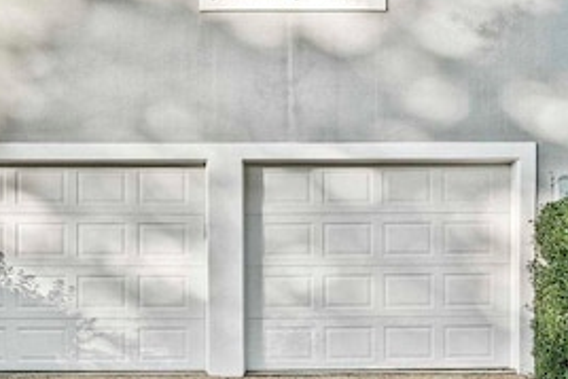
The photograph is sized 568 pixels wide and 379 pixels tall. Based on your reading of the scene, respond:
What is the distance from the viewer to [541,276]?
266 inches

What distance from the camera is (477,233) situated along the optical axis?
24.2 ft

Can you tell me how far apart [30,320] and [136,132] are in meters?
2.23

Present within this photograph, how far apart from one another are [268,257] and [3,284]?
9.02ft

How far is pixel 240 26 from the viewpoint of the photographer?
7211 millimetres

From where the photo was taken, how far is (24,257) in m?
6.93

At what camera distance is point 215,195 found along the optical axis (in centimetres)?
702

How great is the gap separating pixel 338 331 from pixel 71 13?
14.0ft

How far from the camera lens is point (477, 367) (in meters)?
7.27

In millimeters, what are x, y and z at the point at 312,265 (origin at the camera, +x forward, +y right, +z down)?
(7195, 281, 805)

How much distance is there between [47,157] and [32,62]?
39.0 inches

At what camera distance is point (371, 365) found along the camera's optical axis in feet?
23.5

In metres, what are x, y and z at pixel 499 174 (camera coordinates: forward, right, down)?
(7.45, 2.22, -0.13)

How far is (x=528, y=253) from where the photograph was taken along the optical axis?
726 centimetres

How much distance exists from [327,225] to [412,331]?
55.5 inches

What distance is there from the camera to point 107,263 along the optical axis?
6.99m

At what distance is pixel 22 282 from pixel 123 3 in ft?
9.99

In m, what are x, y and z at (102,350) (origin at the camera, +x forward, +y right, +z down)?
(6.96, -1.89, 1.67)
